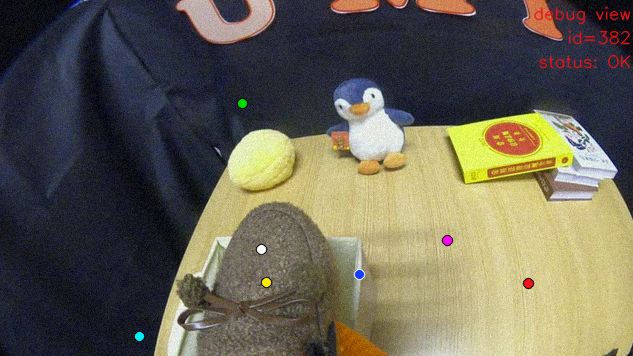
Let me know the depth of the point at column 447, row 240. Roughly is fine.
376 millimetres
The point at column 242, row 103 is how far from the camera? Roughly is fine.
856 millimetres
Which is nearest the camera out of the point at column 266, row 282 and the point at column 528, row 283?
the point at column 266, row 282
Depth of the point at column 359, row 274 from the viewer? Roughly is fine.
211 millimetres
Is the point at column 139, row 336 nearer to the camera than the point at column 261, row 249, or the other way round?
the point at column 261, row 249
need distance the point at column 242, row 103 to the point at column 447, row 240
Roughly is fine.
810 millimetres
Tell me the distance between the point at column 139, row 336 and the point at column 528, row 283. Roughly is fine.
1070 millimetres
